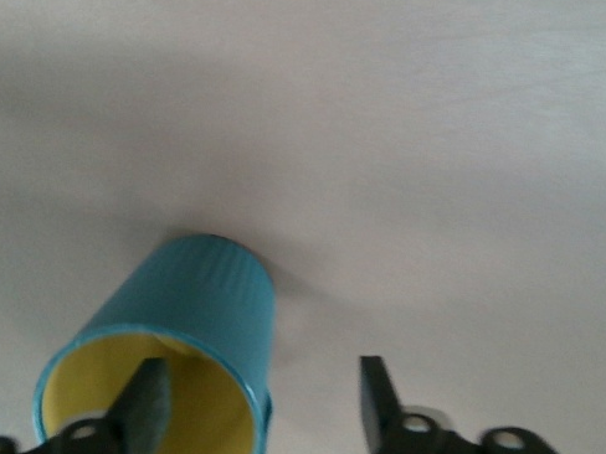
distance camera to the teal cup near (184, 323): 17 centimetres
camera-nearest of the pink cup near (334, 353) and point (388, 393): No pink cup in view
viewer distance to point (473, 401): 28 centimetres
